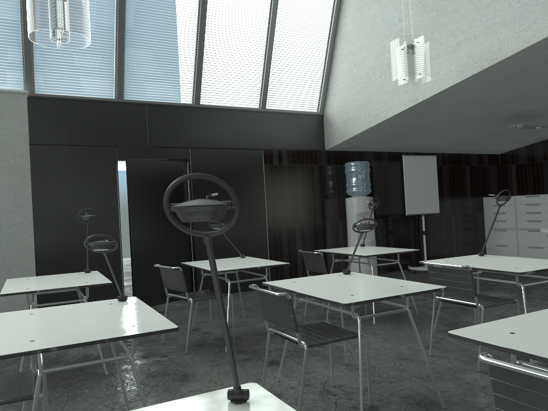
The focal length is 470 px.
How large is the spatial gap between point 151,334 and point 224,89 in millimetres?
5047

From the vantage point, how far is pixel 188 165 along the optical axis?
20.6ft

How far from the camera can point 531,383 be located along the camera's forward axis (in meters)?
1.24

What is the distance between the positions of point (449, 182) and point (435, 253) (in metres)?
1.31

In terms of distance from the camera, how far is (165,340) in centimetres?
425

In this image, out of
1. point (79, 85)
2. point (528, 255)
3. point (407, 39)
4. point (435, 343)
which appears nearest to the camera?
point (435, 343)

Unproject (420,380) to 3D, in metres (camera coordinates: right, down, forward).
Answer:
(0.93, 1.11, 3.01)

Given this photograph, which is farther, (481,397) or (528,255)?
(528,255)

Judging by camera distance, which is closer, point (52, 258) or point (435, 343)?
point (435, 343)

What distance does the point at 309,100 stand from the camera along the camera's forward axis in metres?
7.10

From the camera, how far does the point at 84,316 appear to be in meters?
2.26

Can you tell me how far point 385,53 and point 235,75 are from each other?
1.99 m

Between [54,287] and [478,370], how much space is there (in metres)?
2.92

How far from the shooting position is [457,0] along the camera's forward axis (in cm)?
506

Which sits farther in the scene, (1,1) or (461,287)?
(1,1)

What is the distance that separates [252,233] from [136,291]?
1.78 m

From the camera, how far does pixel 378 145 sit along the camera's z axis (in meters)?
7.36

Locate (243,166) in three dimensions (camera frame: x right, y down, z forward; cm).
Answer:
(-42, -55, 662)

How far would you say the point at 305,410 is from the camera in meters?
2.66

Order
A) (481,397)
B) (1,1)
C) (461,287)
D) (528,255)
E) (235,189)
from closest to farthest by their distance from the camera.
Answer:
(481,397)
(461,287)
(1,1)
(235,189)
(528,255)

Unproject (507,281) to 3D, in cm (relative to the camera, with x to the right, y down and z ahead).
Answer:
(161, 52, 328)

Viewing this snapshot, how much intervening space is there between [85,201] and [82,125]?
0.90 m

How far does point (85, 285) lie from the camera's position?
330 cm
